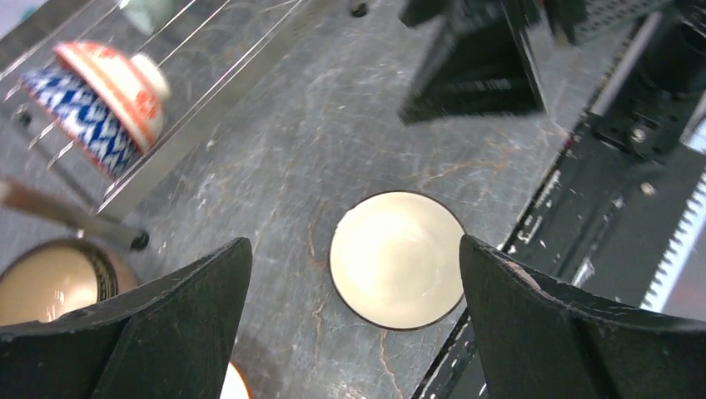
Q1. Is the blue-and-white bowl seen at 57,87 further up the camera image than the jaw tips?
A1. Yes.

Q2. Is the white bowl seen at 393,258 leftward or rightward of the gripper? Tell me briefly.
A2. Hmm, right.

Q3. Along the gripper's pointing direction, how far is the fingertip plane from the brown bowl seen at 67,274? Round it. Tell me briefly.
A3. 3 inches along the approach axis.

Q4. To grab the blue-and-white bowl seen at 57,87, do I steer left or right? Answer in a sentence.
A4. It's left for the blue-and-white bowl seen at 57,87.

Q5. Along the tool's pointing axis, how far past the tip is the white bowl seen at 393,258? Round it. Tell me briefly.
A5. 3 inches from the fingertips.

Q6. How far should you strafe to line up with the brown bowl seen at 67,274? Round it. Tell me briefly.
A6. About 11 inches to the left, I think.

